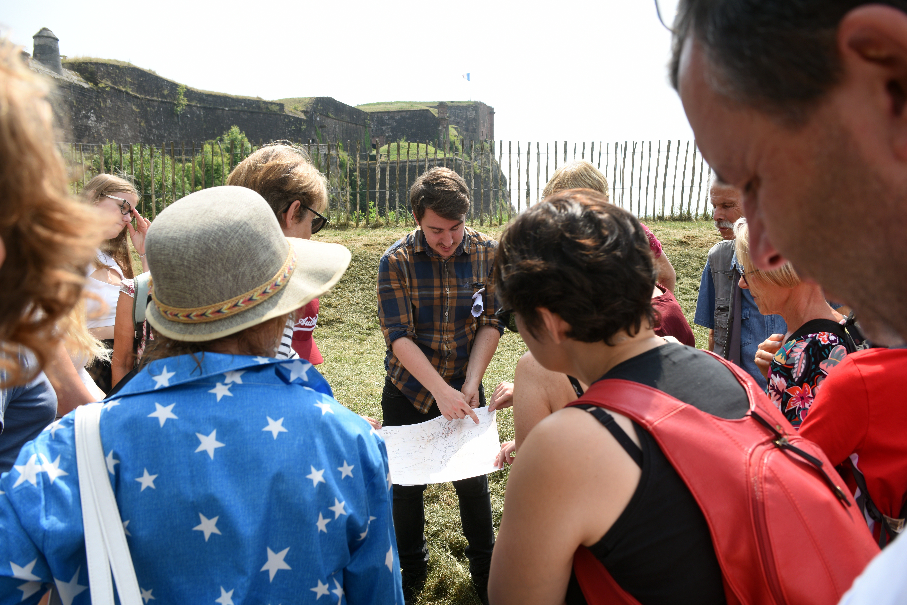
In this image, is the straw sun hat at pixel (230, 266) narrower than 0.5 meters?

yep

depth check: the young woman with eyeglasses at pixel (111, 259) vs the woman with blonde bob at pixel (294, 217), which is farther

the young woman with eyeglasses

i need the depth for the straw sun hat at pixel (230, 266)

approximately 1.12 meters

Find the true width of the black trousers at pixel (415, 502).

approximately 0.35 meters

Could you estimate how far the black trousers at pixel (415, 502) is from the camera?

approximately 2.27 meters

